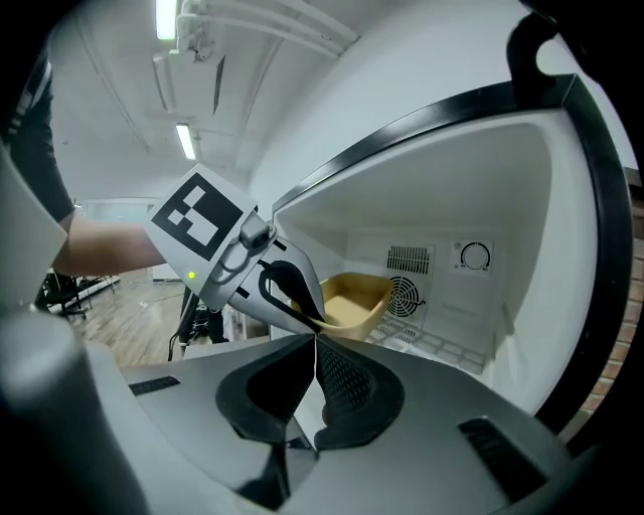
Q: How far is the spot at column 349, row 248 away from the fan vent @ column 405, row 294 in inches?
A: 7.5
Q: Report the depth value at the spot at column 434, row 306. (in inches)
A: 8.8
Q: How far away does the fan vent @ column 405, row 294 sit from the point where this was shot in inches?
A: 10.8
